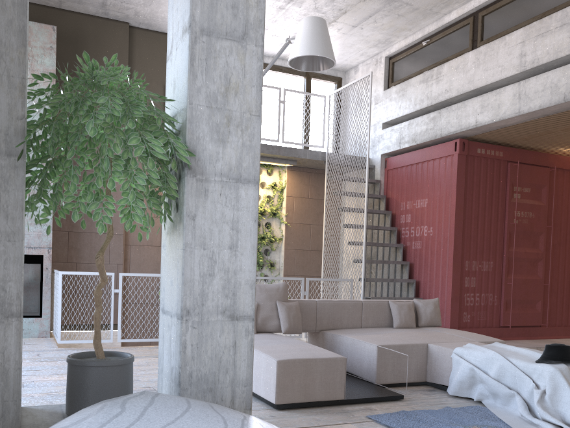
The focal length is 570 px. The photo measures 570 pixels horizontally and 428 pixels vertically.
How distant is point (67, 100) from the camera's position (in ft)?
9.19

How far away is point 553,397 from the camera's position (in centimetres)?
425

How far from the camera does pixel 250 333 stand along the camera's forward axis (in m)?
3.00

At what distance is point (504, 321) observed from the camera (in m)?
9.07

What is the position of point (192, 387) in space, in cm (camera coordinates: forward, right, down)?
(284, -48, 89)

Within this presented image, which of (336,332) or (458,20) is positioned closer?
(336,332)

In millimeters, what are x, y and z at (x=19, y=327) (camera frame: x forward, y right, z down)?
(2528, -1210, 514)

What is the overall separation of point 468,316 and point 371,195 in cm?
270

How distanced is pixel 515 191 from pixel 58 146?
316 inches

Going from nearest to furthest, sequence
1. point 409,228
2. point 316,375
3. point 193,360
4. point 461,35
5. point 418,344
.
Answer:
point 193,360 → point 316,375 → point 418,344 → point 461,35 → point 409,228

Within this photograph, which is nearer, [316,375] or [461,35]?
[316,375]

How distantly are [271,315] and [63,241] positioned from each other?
4686 millimetres

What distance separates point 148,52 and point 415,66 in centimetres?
454

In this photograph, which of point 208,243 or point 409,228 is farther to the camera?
point 409,228

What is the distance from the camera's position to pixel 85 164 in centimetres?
313

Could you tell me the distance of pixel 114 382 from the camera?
9.05 feet

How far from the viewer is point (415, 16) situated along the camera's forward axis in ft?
30.7

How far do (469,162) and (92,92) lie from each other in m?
7.06

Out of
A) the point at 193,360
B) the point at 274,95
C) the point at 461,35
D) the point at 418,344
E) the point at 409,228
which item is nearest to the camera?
the point at 193,360

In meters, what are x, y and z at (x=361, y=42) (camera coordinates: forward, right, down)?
(10.43, 1.34, -2.96)

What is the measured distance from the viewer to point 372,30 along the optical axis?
391 inches

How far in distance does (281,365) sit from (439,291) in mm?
5100

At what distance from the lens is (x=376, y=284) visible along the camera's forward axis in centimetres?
1030
